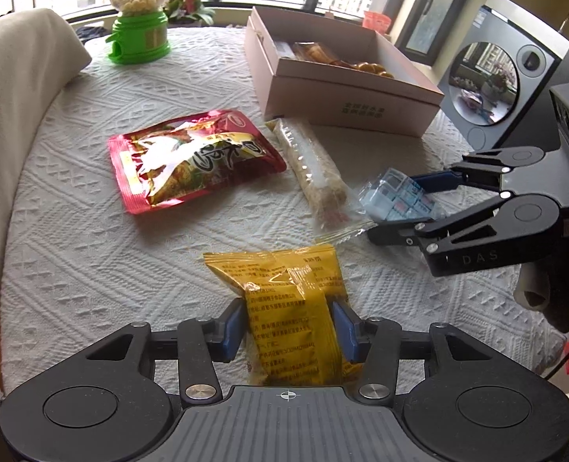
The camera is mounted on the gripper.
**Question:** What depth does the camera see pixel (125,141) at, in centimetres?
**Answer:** 21.1 cm

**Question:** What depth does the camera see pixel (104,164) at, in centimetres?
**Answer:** 20.3 cm

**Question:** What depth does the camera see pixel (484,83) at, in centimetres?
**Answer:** 125.6 cm

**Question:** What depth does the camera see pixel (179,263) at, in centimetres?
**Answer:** 17.1 cm

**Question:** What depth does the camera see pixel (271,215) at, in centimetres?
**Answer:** 20.3 cm

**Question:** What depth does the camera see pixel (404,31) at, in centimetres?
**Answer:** 139.3 cm

